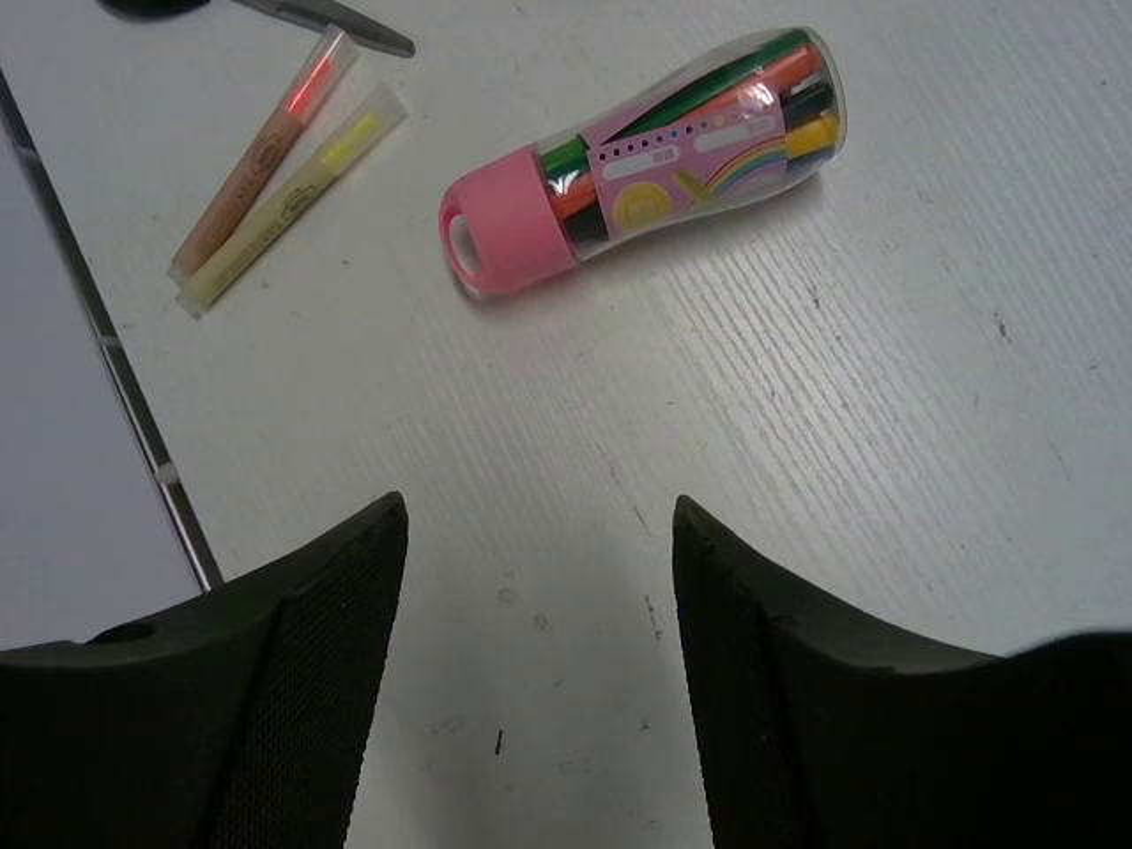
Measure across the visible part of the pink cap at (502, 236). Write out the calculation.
Physical size ≈ 4.0 cm
Edges: (476, 170), (522, 287)
Size in pixels = √((522 - 476)² + (287 - 170)²) = 126 px
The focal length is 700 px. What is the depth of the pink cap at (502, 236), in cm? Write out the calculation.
Depth = focal length · physical size / size in pixels = 700 · 4.0 / 126 = 22.2 cm
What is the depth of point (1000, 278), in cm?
23.2
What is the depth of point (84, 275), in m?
0.29
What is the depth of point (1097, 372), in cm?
22.5
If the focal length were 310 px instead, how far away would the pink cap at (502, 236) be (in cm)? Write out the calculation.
Depth = focal length · physical size / size in pixels = 310 · 4.0 / 126 = 9.8 cm
